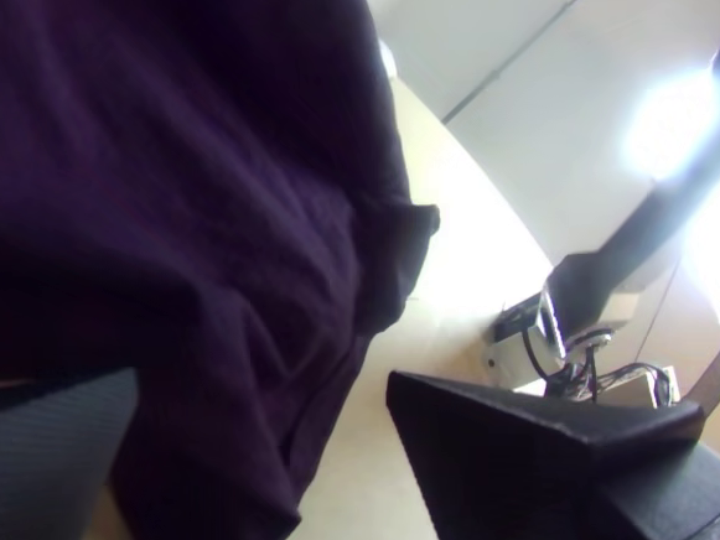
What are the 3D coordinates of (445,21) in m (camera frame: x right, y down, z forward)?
(0.317, -0.785, 1.199)

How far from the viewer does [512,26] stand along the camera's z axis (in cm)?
109.1

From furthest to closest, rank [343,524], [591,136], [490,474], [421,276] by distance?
[591,136] → [421,276] → [343,524] → [490,474]

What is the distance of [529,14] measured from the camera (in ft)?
3.441

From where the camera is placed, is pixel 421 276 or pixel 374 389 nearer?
pixel 374 389

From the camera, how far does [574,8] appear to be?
0.945 meters

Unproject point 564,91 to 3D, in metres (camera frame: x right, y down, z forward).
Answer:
(0.639, -0.517, 1.098)

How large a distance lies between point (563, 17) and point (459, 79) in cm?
40.8

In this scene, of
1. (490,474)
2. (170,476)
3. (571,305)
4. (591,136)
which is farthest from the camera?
(591,136)

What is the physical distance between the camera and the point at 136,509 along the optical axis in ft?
0.502

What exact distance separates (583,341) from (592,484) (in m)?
0.334

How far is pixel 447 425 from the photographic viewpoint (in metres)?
0.084

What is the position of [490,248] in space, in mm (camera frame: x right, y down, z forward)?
(162, -26, 511)

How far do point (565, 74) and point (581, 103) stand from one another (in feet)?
0.317

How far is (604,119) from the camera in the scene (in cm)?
109.5

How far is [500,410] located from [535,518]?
0.067 ft

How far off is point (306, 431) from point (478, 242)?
34.0 cm

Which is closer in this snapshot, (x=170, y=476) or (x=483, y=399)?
(x=483, y=399)

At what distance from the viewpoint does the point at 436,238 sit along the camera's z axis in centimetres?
43.6

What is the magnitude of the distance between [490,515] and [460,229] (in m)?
0.432

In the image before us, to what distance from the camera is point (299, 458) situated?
0.222m

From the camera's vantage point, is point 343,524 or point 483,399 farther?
point 343,524

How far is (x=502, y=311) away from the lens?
0.462 meters
